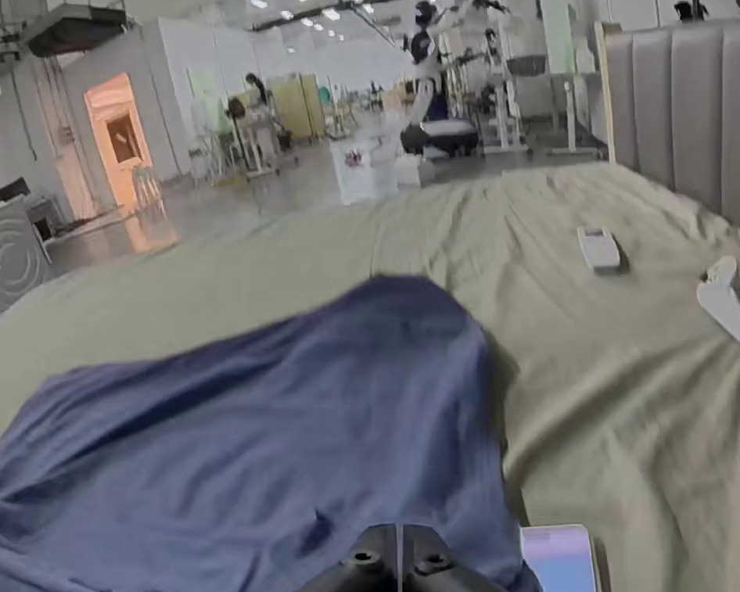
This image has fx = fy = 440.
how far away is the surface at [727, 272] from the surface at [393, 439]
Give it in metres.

about 0.412 m

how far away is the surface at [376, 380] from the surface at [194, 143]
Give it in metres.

about 7.361 m

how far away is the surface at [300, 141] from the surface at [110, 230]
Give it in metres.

about 3.298 m

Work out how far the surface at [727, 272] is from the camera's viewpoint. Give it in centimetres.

about 39.2 cm

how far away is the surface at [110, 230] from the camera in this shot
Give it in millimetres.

about 5378 mm

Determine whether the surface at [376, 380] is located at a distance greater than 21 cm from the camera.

yes

